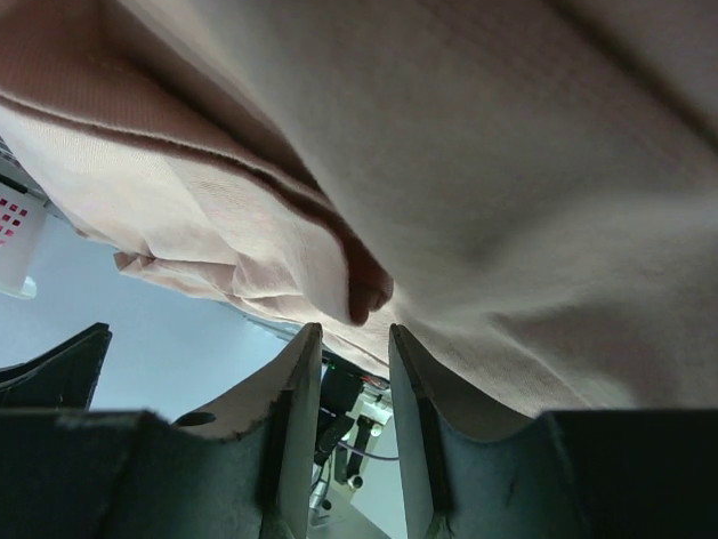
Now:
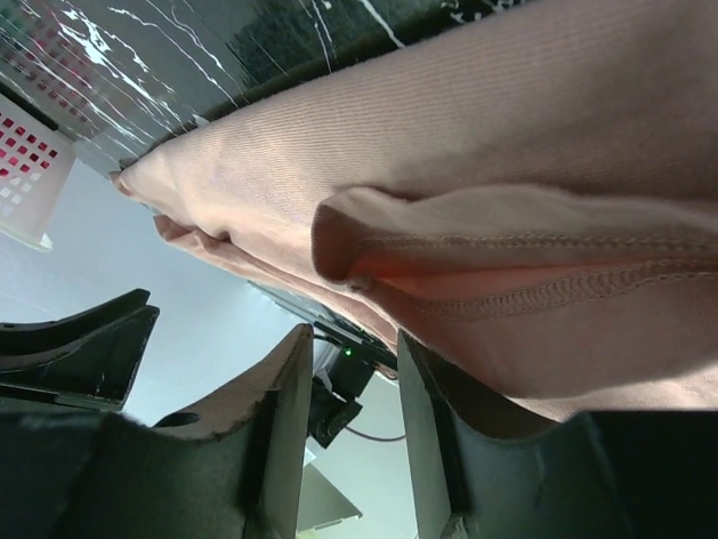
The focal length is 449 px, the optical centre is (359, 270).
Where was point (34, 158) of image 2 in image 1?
[7, 218]
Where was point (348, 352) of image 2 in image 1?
[333, 367]
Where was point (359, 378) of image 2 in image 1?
[347, 392]
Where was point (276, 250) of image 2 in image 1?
[151, 239]
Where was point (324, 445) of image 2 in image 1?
[320, 463]
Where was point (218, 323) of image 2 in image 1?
[224, 363]
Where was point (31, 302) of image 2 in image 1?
hidden
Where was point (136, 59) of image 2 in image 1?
out of view
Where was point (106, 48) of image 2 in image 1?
out of view
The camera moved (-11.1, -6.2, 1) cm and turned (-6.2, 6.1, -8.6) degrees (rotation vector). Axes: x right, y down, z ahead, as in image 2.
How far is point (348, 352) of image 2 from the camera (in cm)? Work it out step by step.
Match in image 1: (333, 367)
Lens distortion: small
Corrected for the turn = (333, 367) rotated by (6.2, -6.1, 8.6) degrees = (275, 310)
Shift in x = 275 - 348 = -73 px
Pixels from centre = 275 - 359 = -84 px
Depth = (focal length * move right - pixels from centre * move ahead) / shift = (449 * (-11.1) - (-84) * 1) / (-73) = (-4983.9 - (-84)) / (-73) = -4899.9 / (-73) = 67.1 cm
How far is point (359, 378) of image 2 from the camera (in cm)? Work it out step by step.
Match in image 1: (347, 392)
Lens distortion: small
Corrected for the turn = (347, 392) rotated by (6.2, -6.1, 8.6) degrees = (285, 336)
Shift in x = 285 - 359 = -74 px
Pixels from centre = 285 - 359 = -74 px
Depth = (focal length * move right - pixels from centre * move ahead) / shift = (449 * (-11.1) - (-74) * 1) / (-74) = (-4983.9 - (-74)) / (-74) = -4909.9 / (-74) = 66.3 cm
